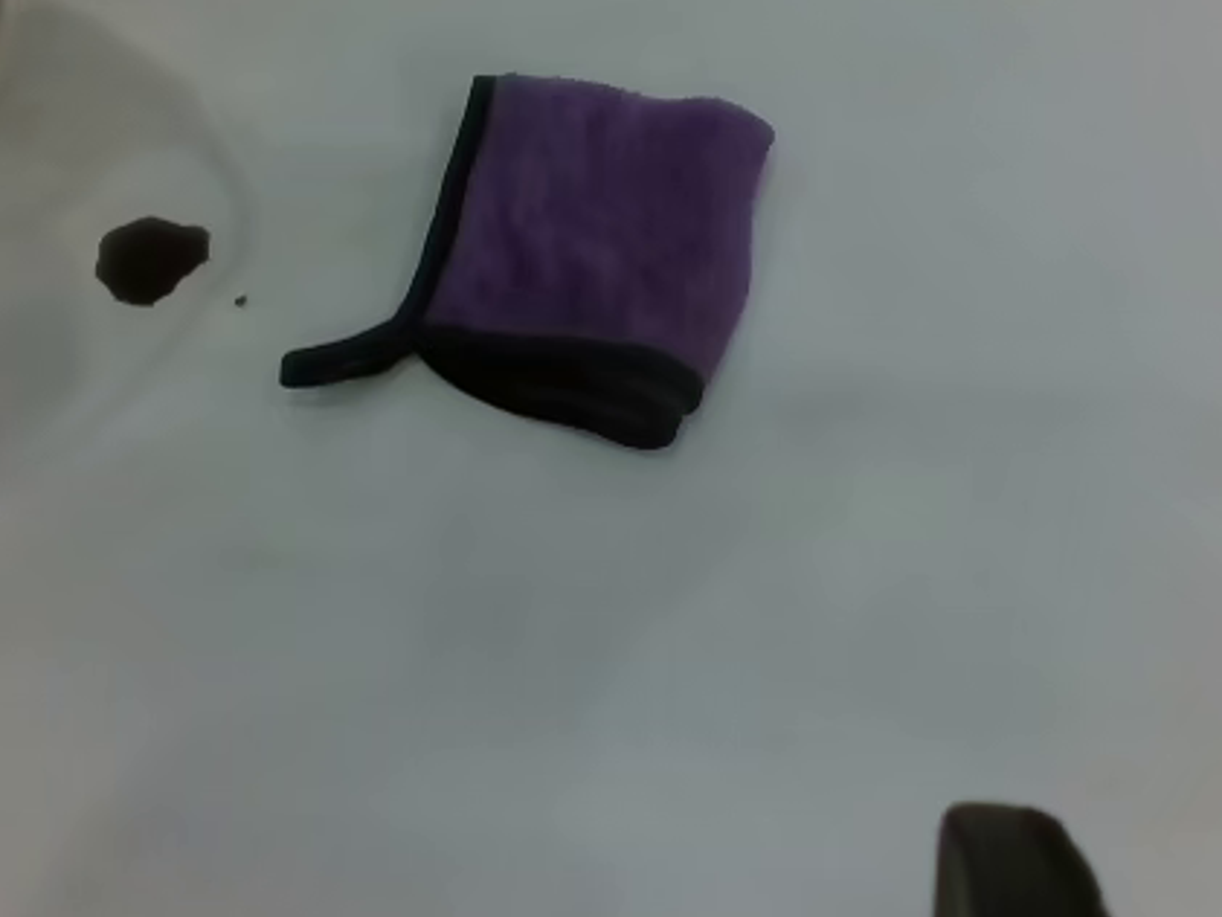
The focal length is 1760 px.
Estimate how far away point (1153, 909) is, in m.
0.47
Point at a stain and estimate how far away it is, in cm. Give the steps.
Pixel: (155, 259)
Edge pixels: (107, 291), (180, 224)
Size in pixels = √((180 - 107)² + (291 - 224)²) = 99 px
Physical size ≈ 3.5 cm
Distance from the camera = focal length × physical size / size in pixels = 1760 × 3.5 / 99 = 62.2 cm
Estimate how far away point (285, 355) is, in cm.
58.1
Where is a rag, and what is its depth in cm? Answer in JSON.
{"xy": [590, 259], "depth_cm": 57.7}
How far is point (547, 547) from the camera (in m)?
0.54
